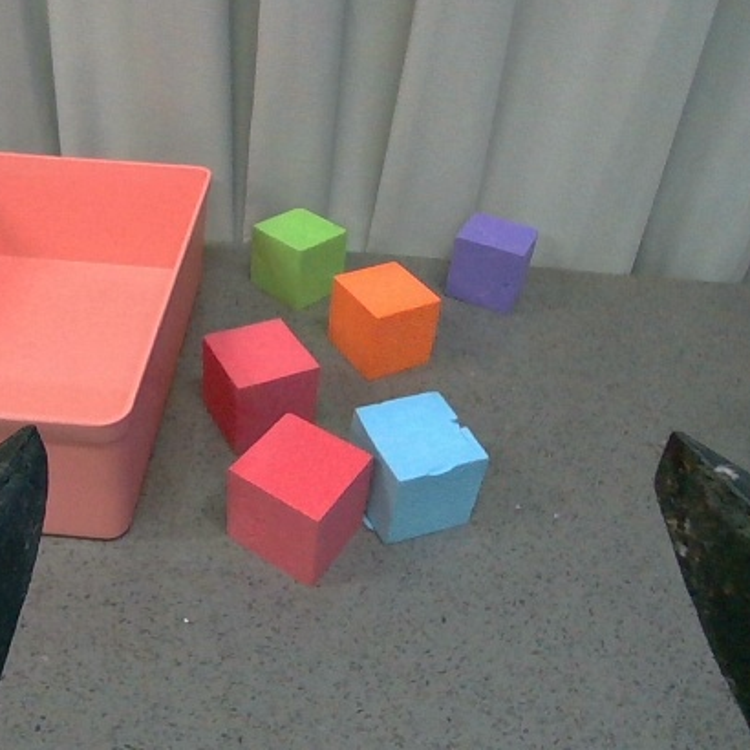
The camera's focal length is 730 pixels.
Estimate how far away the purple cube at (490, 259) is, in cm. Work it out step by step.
True size ≈ 7.9 cm
Endpoints: (478, 304), (501, 219)
Size in pixels = √((501 - 478)² + (304 - 219)²) = 88 px
Distance from the camera = focal length · true size / size in pixels = 730 · 7.9 / 88 = 65.5 cm
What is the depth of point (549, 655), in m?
0.377
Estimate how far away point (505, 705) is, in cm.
35.4
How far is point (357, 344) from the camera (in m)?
0.562
